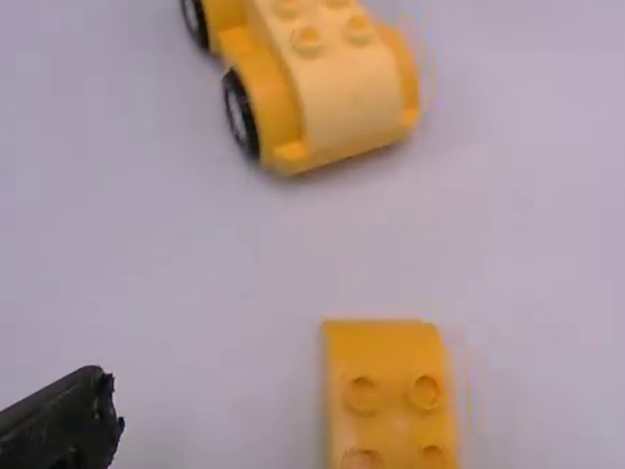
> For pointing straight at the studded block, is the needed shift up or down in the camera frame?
down
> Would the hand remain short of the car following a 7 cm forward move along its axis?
yep
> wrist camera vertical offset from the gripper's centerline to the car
4.3 cm up
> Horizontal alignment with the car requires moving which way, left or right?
left
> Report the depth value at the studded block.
13.2 cm
